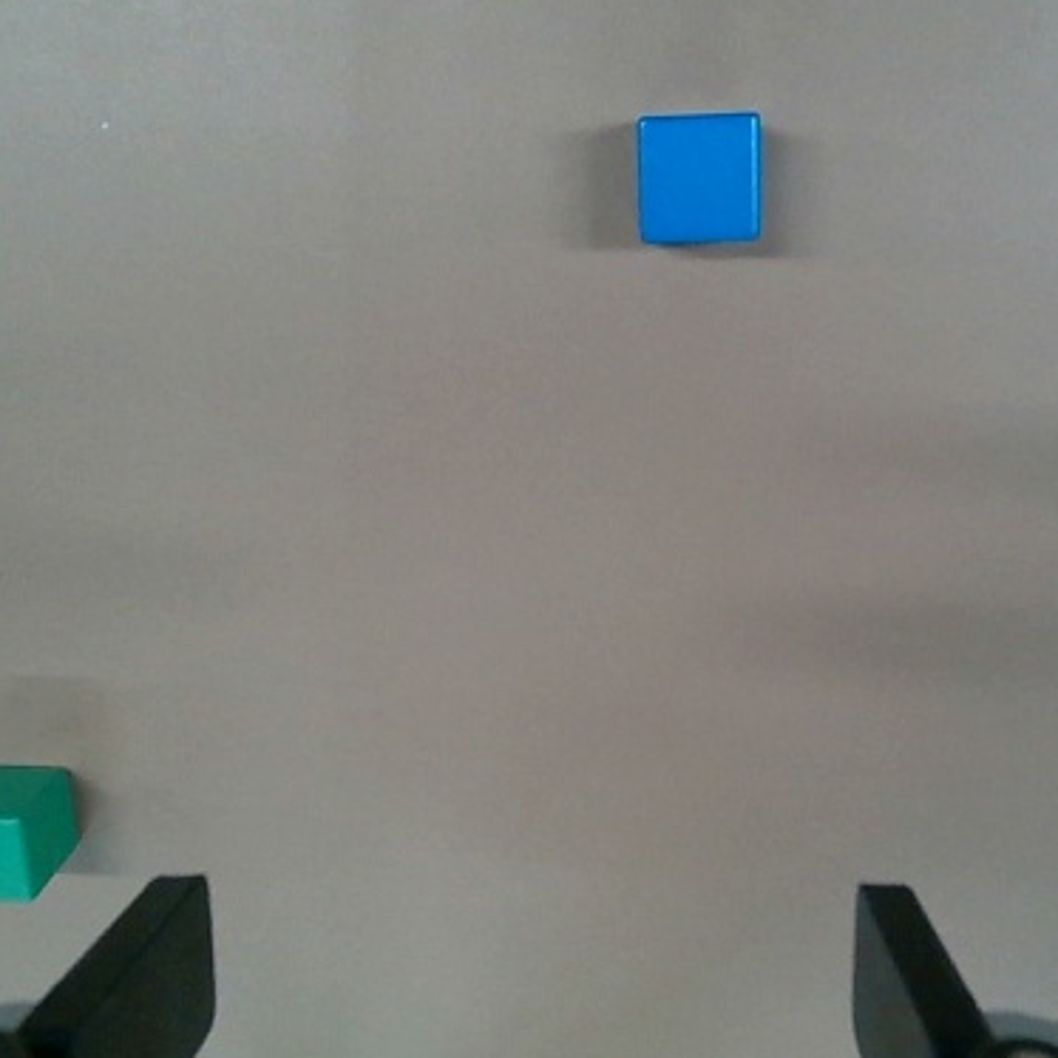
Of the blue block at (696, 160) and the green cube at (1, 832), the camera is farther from the green cube.
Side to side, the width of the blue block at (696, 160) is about 5 cm.
